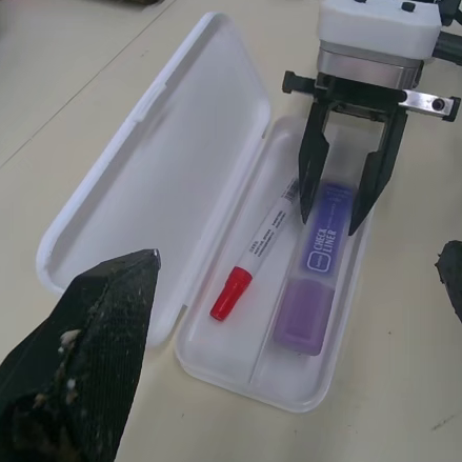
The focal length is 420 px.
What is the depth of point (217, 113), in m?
0.261
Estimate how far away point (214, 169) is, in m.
0.265
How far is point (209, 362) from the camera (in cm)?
23.0
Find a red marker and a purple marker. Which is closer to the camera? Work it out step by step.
Red marker: pixel (248, 265), depth ≈ 24.6 cm
Purple marker: pixel (300, 330), depth ≈ 22.1 cm
Compare the depths: 22.1 < 24.6
Closer to the camera: purple marker
